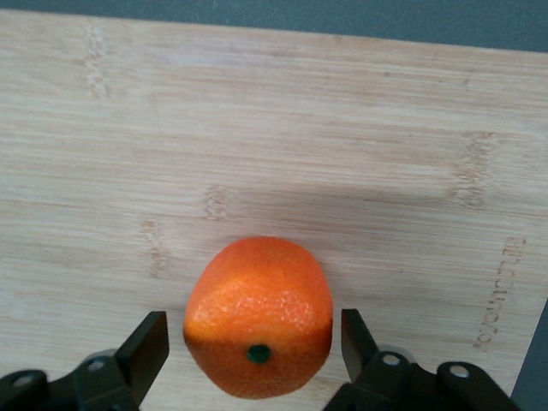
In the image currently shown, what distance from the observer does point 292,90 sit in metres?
0.152

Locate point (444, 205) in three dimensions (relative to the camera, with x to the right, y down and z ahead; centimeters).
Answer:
(8.3, -0.2, 16.3)

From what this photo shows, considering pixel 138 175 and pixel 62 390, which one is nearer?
pixel 62 390

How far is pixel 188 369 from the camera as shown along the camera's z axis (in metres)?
0.202

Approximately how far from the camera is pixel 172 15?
15.8 cm

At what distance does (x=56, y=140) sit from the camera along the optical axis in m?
0.166

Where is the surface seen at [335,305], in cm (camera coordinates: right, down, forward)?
(3.2, 5.3, 18.2)

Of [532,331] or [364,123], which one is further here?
[532,331]

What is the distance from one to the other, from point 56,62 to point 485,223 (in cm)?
22.2

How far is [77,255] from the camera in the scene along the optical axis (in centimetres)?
18.4

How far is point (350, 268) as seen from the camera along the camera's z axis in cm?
17.5

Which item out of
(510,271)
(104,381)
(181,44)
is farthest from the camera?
(510,271)

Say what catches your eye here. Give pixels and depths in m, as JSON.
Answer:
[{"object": "wooden board", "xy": [274, 138], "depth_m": 0.158}, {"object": "orange", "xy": [258, 316], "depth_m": 0.125}]

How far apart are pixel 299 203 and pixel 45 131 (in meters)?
0.132

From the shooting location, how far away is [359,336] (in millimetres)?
126

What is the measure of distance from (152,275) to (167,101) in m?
0.094

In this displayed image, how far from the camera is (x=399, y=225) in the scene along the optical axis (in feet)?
0.548

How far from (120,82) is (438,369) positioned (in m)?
0.175
